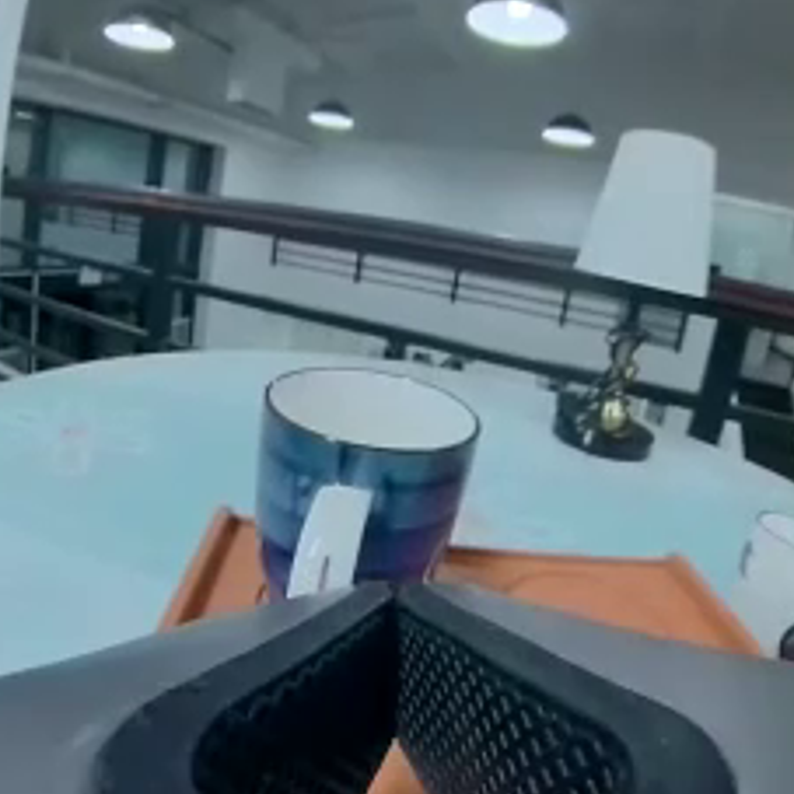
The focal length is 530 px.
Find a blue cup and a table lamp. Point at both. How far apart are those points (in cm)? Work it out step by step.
Blue cup: at (362, 452), depth ≈ 14.8 cm
Table lamp: at (659, 197), depth ≈ 52.7 cm
Difference across the image ≈ 35.5 cm
Depth difference = 52.7 - 14.8 = 37.9 cm
Straight-line distance = √(difference across the image² + depth difference²) = √(35.5² + 37.9²) = 51.9 cm
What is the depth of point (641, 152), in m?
0.536
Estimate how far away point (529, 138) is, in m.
5.395
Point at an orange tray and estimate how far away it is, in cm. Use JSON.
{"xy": [641, 596], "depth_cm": 22.3}
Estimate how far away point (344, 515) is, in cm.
14.0
